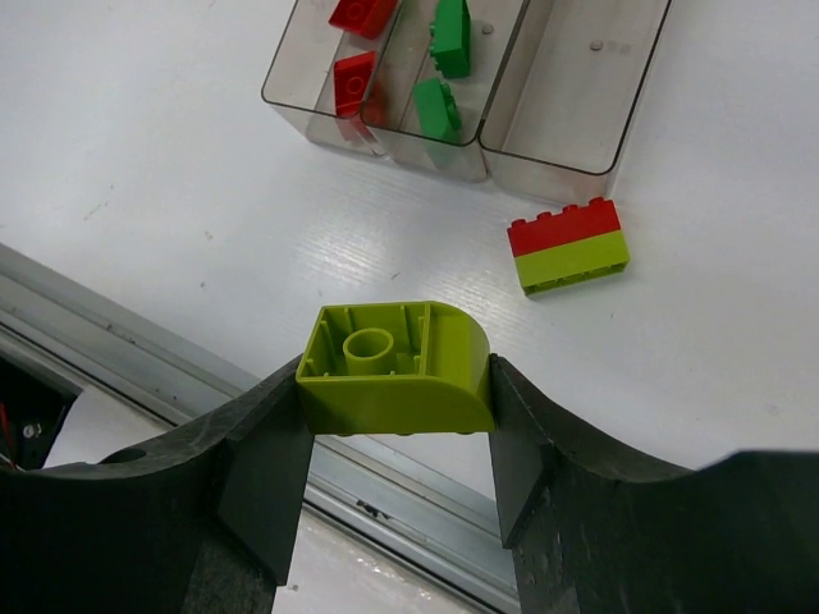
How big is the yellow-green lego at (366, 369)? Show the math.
True size: about 4.9 cm
Endpoints: (297, 372), (487, 365)
Apparent size = sqrt((487 - 297)^2 + (372 - 365)^2) = 190 px
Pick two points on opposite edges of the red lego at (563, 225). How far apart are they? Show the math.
True size: about 6.3 cm
Endpoints: (509, 240), (615, 211)
Apparent size = sqrt((615 - 509)^2 + (240 - 211)^2) = 110 px
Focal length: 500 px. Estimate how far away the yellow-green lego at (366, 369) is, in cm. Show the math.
Distance from the camera = focal length * true size / apparent size = 500 * 4.9 / 190 = 12.9 cm
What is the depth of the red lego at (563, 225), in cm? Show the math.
Distance from the camera = focal length * true size / apparent size = 500 * 6.3 / 110 = 28.6 cm
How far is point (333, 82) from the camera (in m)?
0.365
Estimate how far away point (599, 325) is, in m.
0.313
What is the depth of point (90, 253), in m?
0.435
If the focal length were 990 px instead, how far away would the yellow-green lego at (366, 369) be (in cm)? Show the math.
Distance from the camera = focal length * true size / apparent size = 990 * 4.9 / 190 = 25.5 cm
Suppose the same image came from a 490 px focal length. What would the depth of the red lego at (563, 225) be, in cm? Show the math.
Distance from the camera = focal length * true size / apparent size = 490 * 6.3 / 110 = 28.1 cm
